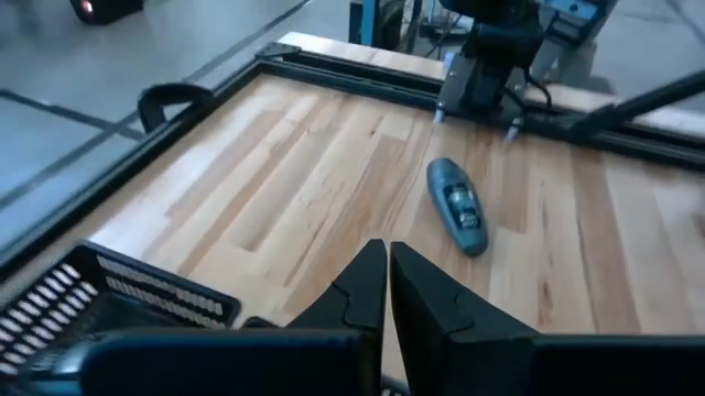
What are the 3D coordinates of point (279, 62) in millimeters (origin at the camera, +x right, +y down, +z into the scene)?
(-132, -245, 622)

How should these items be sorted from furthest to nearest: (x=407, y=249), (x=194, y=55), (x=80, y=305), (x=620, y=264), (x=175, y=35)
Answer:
(x=175, y=35), (x=194, y=55), (x=620, y=264), (x=80, y=305), (x=407, y=249)

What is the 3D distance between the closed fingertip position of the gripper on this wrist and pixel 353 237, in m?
0.27

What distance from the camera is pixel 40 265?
0.33 meters

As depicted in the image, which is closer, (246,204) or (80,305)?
(80,305)

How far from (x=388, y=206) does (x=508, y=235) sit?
0.14m

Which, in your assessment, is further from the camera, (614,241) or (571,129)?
(571,129)

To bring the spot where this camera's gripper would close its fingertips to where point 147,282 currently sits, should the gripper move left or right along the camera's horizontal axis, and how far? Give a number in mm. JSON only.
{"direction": "left", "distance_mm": 178}

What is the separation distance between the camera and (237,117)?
52.7 centimetres

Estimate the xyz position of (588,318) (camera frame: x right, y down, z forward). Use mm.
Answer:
(217, 108, 328)

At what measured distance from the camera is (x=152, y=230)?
37.1cm

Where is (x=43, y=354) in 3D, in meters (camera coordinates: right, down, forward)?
(-0.222, 0.109, 0.252)

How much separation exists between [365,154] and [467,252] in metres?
0.19

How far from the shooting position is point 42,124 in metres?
1.95

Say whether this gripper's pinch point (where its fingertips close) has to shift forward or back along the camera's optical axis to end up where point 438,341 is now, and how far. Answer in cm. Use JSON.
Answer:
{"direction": "back", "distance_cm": 4.7}

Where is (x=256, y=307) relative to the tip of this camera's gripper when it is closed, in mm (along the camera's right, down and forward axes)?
(-98, 75, 208)

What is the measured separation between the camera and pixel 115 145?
1855mm

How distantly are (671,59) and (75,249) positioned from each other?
3668 millimetres

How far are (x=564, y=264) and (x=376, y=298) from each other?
371 mm

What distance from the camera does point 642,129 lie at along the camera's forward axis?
524 mm

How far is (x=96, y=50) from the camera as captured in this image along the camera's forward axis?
8.601ft

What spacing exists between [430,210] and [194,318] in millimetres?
266

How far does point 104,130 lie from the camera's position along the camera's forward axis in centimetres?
194.6

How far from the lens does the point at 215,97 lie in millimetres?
528

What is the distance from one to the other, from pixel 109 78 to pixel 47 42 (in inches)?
33.60

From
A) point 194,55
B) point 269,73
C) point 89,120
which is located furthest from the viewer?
point 194,55

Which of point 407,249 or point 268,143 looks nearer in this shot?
point 407,249
